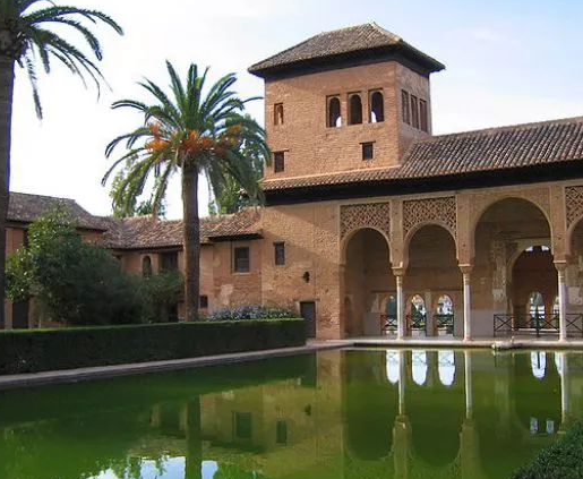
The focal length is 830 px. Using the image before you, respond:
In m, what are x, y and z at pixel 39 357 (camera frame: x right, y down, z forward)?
(-5.34, 2.49, 17.71)

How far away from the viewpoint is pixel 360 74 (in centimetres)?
3022

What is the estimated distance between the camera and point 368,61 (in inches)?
1182

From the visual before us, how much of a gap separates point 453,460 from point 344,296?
2171 centimetres

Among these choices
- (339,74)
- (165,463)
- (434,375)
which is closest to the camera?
(165,463)

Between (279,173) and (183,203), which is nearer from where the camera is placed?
(183,203)

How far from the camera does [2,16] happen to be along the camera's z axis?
18342mm

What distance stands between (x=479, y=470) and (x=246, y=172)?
17.9 meters

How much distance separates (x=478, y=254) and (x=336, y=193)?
18.2 ft

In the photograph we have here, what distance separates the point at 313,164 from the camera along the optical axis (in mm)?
31026

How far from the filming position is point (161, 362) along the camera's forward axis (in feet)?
66.1

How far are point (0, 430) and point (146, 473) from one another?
355 centimetres

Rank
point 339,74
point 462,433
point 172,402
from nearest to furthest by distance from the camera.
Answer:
point 462,433, point 172,402, point 339,74

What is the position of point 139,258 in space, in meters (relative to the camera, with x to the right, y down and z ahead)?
(-6.41, 0.81, 35.28)

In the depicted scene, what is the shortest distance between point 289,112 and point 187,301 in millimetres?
10326

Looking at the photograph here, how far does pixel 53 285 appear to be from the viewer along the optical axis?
26074mm

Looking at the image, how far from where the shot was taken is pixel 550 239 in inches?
1098

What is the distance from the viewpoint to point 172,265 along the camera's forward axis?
1361 inches

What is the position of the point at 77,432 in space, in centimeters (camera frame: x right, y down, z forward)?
(-263, 237, 1029)

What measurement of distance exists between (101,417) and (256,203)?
17.0 meters

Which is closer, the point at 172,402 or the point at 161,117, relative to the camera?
the point at 172,402

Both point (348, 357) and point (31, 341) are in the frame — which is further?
point (348, 357)

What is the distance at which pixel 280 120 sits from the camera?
105ft
